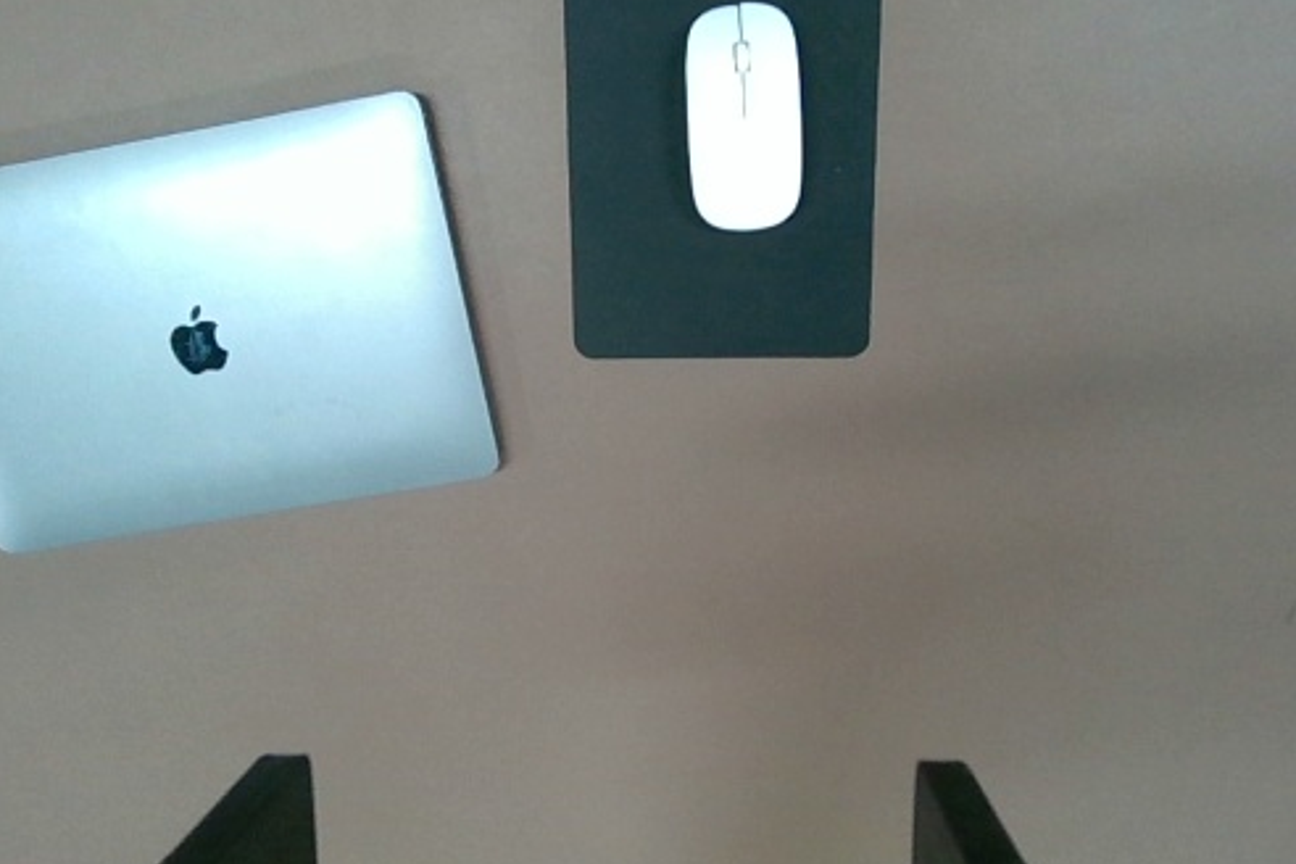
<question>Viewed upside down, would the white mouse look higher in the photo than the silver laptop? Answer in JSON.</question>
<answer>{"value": "no"}</answer>
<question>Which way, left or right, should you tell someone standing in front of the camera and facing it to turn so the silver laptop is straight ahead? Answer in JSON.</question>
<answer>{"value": "right"}</answer>
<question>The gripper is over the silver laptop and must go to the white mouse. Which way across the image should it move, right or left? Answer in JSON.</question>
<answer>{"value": "right"}</answer>
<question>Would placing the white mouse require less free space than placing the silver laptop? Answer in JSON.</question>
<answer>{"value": "yes"}</answer>
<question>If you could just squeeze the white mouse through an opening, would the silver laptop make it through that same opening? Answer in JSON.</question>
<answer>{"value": "no"}</answer>
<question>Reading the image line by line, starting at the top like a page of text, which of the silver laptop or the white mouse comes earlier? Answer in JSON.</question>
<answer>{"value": "the white mouse"}</answer>
